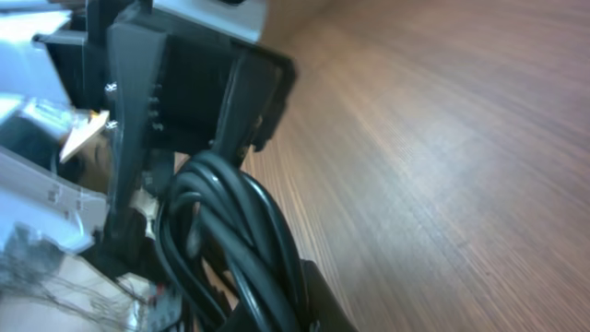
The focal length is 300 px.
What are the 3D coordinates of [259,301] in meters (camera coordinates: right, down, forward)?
(-0.007, 0.030, 0.067)

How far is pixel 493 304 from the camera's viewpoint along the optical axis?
25.6cm

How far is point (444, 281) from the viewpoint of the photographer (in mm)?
285

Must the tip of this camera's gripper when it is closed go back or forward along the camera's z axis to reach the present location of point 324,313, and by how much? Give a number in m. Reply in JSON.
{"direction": "back", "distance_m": 0.033}

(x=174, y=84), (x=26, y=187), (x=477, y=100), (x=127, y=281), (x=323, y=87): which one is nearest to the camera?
(x=174, y=84)

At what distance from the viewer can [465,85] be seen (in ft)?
1.322

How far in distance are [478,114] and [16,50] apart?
0.445m

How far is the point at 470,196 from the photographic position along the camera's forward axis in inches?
12.48

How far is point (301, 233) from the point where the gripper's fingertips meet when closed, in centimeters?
32.3

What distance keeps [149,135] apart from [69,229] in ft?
0.956

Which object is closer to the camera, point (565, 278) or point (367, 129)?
point (565, 278)

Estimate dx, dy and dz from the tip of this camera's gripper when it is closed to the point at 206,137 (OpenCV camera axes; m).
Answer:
(-0.046, -0.050, 0.067)

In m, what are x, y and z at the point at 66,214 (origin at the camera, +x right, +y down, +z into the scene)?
(-0.265, 0.058, 0.348)

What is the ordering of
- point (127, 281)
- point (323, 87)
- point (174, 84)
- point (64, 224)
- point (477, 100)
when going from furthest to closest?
point (323, 87)
point (127, 281)
point (477, 100)
point (64, 224)
point (174, 84)

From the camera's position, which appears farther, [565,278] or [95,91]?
[565,278]

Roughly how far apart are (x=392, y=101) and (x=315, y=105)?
15.2 cm

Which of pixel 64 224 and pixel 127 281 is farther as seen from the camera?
pixel 127 281

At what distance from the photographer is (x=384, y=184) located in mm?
384

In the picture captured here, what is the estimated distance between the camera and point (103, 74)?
0.494ft

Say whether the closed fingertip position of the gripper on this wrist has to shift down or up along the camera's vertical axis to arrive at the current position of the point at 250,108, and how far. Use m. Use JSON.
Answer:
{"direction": "up", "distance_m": 0.060}

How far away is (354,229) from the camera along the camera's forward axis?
37.1cm

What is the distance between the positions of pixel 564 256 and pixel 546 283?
0.028 metres

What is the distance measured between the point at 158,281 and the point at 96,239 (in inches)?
4.61

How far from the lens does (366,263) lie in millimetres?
339

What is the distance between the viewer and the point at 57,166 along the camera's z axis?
6.827ft

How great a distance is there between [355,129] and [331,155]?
0.183 ft

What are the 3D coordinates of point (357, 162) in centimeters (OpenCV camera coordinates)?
(9.4, -0.4, 43.0)
